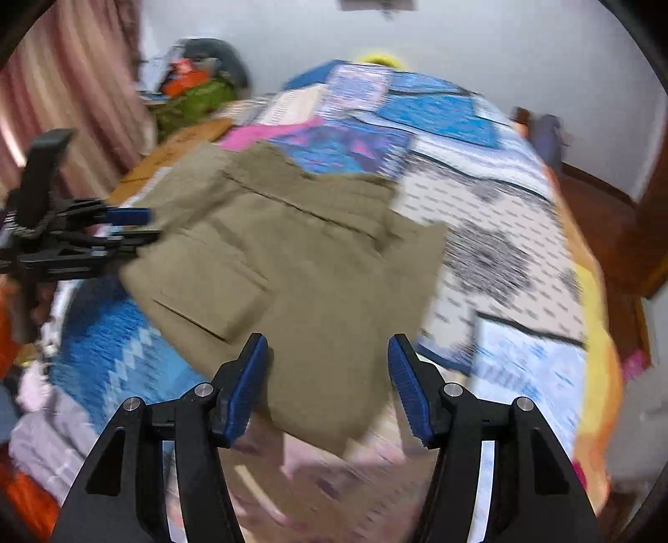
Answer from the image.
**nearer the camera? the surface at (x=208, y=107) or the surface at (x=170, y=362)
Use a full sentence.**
The surface at (x=208, y=107) and the surface at (x=170, y=362) differ in depth, and the closer of them is the surface at (x=170, y=362).

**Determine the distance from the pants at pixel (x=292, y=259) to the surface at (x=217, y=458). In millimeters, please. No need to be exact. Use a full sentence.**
The direct distance between the pants at pixel (x=292, y=259) and the surface at (x=217, y=458) works out to 126 mm.

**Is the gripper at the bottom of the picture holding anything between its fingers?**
No, its fingers are open with nothing gripped between them.

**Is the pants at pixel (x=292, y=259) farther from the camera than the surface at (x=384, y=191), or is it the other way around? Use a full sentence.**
Of the two, the pants at pixel (x=292, y=259) and the surface at (x=384, y=191), the farther is the surface at (x=384, y=191).

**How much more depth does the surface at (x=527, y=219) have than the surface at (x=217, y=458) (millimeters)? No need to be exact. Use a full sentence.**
Relative to the camera, the surface at (x=527, y=219) is deeper than the surface at (x=217, y=458) by 183 mm.

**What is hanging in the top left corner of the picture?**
A striped curtain

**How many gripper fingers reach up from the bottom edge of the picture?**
Two gripper fingers reach up from the bottom edge.

